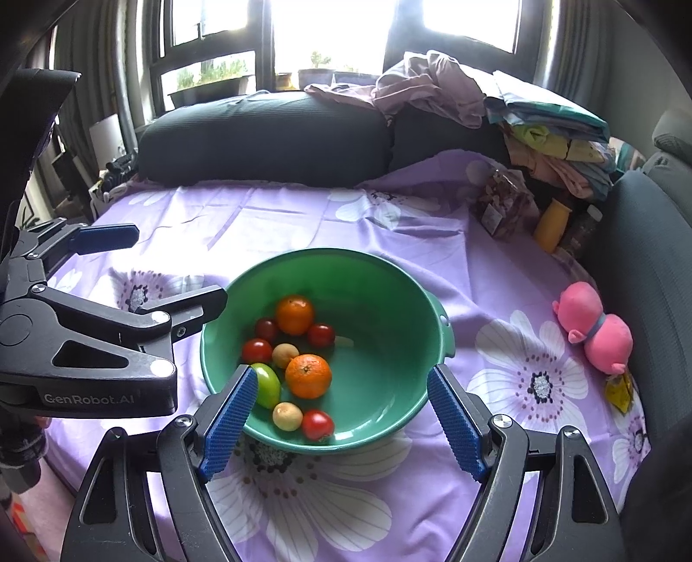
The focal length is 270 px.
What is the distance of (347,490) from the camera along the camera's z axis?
18.5 centimetres

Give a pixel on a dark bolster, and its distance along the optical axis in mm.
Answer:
(264,138), 528 mm

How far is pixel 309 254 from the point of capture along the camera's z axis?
281mm

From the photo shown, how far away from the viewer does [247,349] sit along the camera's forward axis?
25.4 cm

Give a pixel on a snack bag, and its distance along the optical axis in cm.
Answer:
[502, 207], 42.9 cm

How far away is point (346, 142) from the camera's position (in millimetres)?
524

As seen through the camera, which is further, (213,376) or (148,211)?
(148,211)

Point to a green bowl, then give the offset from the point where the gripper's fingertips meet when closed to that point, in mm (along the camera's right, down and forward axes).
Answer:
(389,276), offset (45, -57, 138)

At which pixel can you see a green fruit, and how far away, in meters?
(268, 385), 0.227 meters

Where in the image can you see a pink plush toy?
(597, 329)

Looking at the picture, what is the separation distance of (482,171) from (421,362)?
45.8 cm

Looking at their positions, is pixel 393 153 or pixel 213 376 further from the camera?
pixel 393 153

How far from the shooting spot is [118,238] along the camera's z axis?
0.137 m

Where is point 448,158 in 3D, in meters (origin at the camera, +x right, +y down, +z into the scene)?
(0.215, -0.285, 0.468)

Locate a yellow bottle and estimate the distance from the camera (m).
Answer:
(554, 225), 0.451 m

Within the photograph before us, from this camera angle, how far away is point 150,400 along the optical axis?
62 millimetres

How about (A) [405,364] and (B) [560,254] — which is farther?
(B) [560,254]

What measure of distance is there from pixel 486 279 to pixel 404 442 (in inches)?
11.29

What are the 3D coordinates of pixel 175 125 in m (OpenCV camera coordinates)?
(-0.477, -0.484, 0.524)

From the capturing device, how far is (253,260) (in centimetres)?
37.6

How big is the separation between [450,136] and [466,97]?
0.103 meters

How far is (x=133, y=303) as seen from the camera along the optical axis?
29.6 centimetres

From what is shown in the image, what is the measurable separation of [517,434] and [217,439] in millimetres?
102
